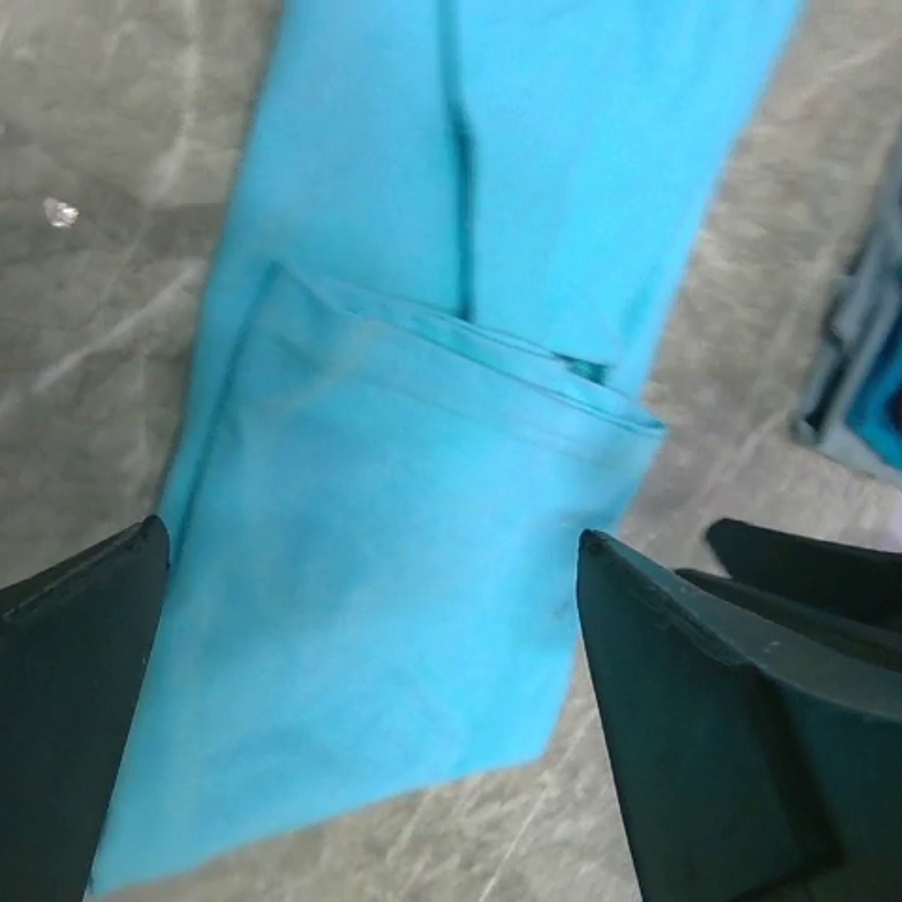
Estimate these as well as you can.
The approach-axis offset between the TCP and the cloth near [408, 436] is 8 centimetres.
